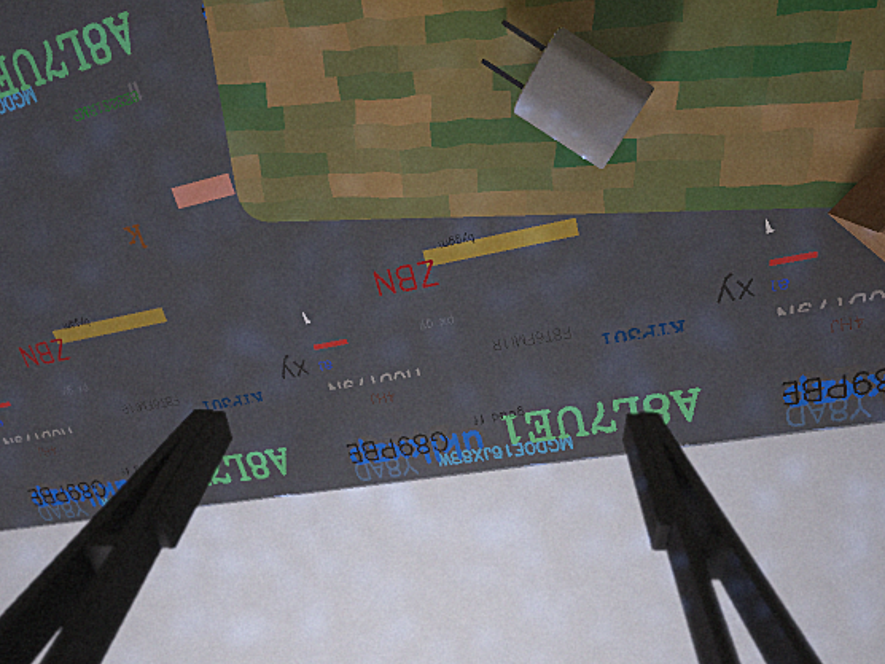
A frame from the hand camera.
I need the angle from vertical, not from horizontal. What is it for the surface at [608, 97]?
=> 89 degrees.
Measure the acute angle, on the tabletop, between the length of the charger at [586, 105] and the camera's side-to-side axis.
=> 29 degrees.
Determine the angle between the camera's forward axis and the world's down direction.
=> 22 degrees.
